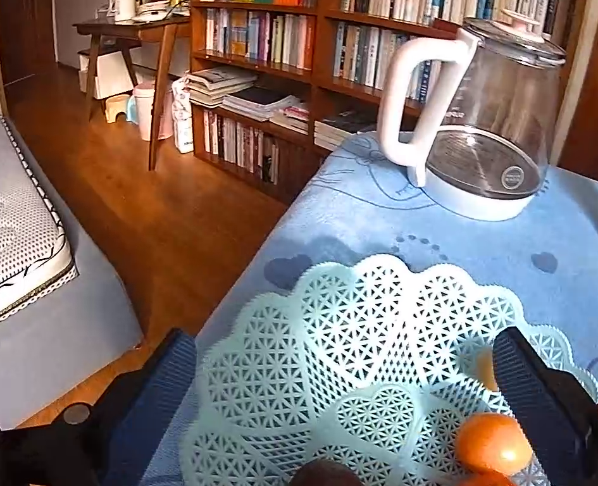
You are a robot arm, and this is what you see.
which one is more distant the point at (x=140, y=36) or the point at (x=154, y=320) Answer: That would be the point at (x=140, y=36).
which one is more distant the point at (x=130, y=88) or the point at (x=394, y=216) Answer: That would be the point at (x=130, y=88).
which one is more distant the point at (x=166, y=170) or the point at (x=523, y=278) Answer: That would be the point at (x=166, y=170).
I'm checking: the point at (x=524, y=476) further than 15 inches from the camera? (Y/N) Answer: N.
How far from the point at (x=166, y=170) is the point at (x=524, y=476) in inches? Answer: Estimated: 80.8 inches.
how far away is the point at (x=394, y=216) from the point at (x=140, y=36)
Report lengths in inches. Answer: It's about 67.7 inches.
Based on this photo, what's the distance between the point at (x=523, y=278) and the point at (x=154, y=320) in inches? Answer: Somewhere around 45.0 inches.
